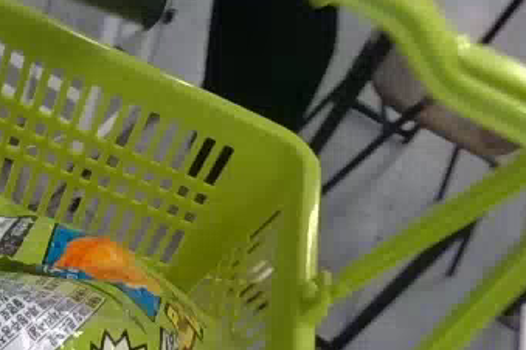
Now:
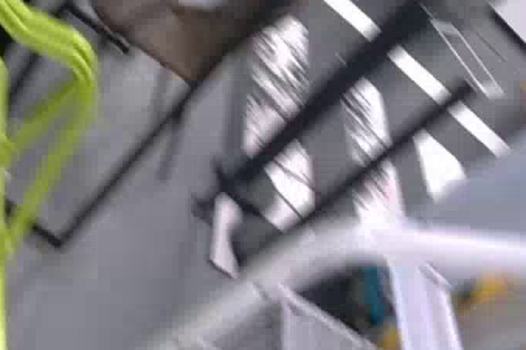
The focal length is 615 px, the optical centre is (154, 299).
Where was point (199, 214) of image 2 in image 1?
[501, 320]
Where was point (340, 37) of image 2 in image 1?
out of view
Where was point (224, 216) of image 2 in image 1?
out of view
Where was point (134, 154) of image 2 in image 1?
[430, 253]
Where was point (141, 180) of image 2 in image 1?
[427, 279]
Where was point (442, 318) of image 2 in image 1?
out of view
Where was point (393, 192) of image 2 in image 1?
out of view
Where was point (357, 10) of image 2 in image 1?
out of view
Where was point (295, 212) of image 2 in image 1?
out of view
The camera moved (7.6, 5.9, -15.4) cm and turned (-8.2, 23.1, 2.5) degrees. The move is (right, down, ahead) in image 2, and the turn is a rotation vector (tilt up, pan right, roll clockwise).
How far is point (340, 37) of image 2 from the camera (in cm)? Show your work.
Same point in image 1: out of view, so can't triangulate
Estimated depth ≈ 410.1 cm
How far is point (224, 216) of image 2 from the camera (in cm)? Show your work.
Same point in image 1: out of view, so can't triangulate
Estimated depth ≈ 228.0 cm
